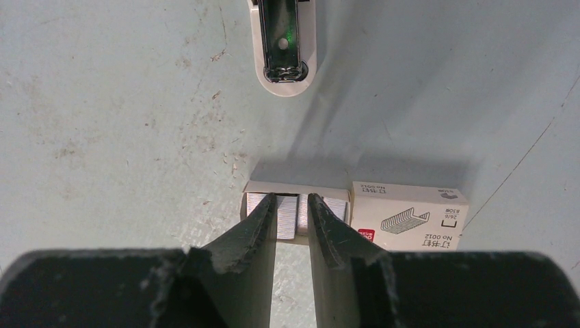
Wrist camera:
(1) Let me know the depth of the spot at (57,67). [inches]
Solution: 5.8in
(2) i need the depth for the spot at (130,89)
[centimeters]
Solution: 14.7cm
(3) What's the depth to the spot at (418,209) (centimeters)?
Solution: 14.1cm
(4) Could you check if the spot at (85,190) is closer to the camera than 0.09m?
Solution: nope
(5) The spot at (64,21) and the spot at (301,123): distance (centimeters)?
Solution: 12.1cm
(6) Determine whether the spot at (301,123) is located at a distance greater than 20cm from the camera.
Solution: nope
